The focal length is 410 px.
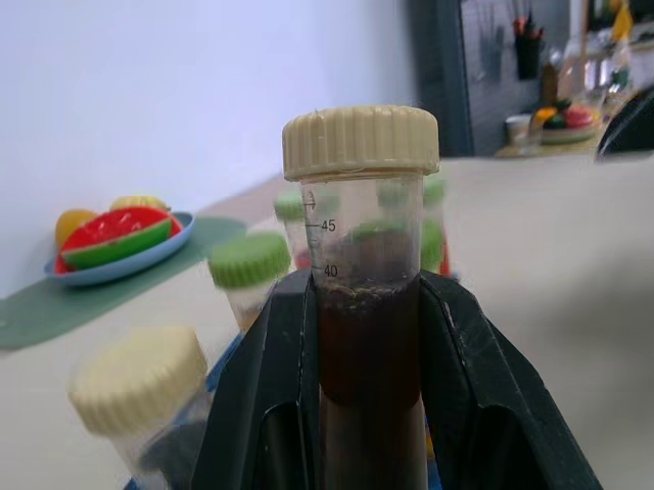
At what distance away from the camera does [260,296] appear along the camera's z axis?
17.1cm

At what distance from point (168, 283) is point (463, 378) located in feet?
1.499

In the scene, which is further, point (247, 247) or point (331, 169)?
point (247, 247)

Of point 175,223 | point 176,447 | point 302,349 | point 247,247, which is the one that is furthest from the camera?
point 175,223

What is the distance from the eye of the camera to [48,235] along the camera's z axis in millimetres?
572

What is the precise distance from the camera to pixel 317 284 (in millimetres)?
85

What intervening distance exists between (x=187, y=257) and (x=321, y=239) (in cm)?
48.4

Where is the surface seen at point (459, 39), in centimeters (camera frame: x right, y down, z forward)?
(34.9, -55.4, 108.0)

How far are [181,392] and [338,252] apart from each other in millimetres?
75

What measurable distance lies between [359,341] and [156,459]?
8.3cm

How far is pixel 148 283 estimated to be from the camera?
1.574 feet

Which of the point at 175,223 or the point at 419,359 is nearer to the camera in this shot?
the point at 419,359

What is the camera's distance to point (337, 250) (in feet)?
0.262

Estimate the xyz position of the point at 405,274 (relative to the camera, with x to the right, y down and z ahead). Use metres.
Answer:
(0.015, 0.006, 0.081)

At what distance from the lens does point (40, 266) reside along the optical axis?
568mm

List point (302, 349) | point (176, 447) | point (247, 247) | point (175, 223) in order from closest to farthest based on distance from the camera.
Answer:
1. point (302, 349)
2. point (176, 447)
3. point (247, 247)
4. point (175, 223)

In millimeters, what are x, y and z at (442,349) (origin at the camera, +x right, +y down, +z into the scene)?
(20, 18, 70)

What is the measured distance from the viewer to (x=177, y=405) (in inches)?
4.77

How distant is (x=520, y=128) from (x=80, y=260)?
1.235m

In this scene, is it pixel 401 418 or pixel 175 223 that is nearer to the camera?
pixel 401 418

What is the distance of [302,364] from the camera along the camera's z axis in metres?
0.063

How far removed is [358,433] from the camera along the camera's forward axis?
0.085 meters
